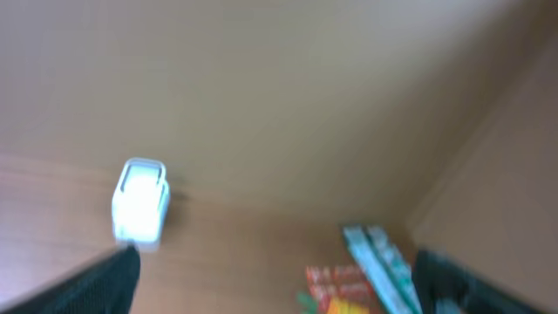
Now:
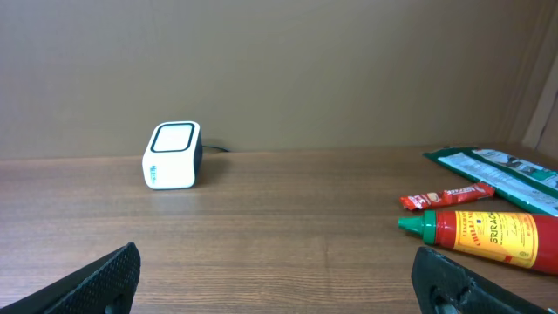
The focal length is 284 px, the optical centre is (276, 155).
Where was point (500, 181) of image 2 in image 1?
[371, 266]
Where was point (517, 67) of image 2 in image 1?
[411, 176]
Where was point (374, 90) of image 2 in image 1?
[311, 171]
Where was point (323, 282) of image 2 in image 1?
out of view
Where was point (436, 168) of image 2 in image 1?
[338, 242]
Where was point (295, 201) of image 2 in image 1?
[232, 265]
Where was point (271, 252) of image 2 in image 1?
out of view
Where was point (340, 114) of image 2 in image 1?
[281, 182]
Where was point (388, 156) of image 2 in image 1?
[309, 222]
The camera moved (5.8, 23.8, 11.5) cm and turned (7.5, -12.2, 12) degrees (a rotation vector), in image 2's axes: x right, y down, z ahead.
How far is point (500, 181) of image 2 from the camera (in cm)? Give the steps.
Same point in image 1: (371, 266)
Lens distortion: small
Without the rotation = (371, 266) rotated by (-7.5, 12.2, -12) degrees = (484, 294)
Shift in y = 294 - 181 = 113 px
Pixels from centre = 294 - 155 = 139 px
Depth = (focal length · move down - pixels from centre · move ahead) / shift = (284 · 23.8 - 139 · 11.5) / 113 = (6759.2 - 1598.5) / 113 = 5160.7 / 113 = 45.7 cm
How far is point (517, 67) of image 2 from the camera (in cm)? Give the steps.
Same point in image 1: (411, 176)
Lens distortion: small
Without the rotation = (411, 176) rotated by (-7.5, 12.2, -12) degrees = (503, 179)
Shift in y = 179 - 67 = 112 px
Pixels from centre = 179 - 155 = 24 px
Depth = (focal length · move down - pixels from centre · move ahead) / shift = (284 · 23.8 - 24 · 11.5) / 112 = (6759.2 - 276) / 112 = 6483.2 / 112 = 57.9 cm
